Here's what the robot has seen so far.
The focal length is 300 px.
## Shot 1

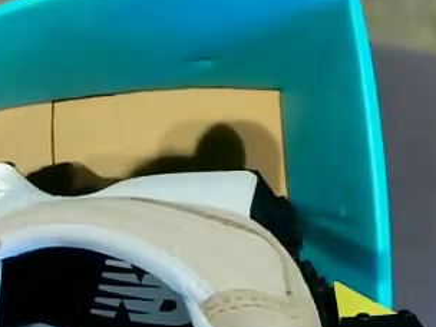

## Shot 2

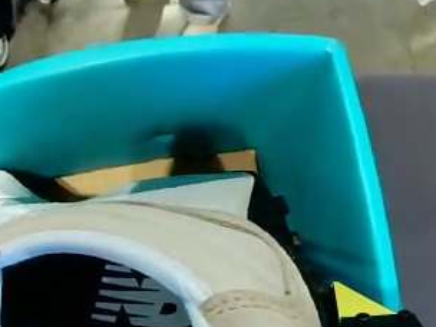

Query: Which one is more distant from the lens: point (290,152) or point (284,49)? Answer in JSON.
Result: {"value": "point (290,152)"}
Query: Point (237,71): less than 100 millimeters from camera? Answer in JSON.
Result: {"value": false}
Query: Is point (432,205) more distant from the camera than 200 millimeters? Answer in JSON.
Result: {"value": true}
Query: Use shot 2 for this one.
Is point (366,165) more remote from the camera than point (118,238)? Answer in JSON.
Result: {"value": true}
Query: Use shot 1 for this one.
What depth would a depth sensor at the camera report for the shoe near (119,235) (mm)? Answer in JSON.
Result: {"value_mm": 87}
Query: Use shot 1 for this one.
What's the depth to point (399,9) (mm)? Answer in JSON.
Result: {"value_mm": 1142}
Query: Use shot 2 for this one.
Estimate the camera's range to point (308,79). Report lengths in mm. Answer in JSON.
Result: {"value_mm": 126}
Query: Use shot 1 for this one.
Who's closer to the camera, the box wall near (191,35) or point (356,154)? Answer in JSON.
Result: {"value": "point (356,154)"}
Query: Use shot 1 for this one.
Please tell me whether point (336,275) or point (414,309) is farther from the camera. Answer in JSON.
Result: {"value": "point (414,309)"}
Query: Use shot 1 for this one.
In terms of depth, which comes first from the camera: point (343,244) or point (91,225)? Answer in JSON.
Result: {"value": "point (91,225)"}
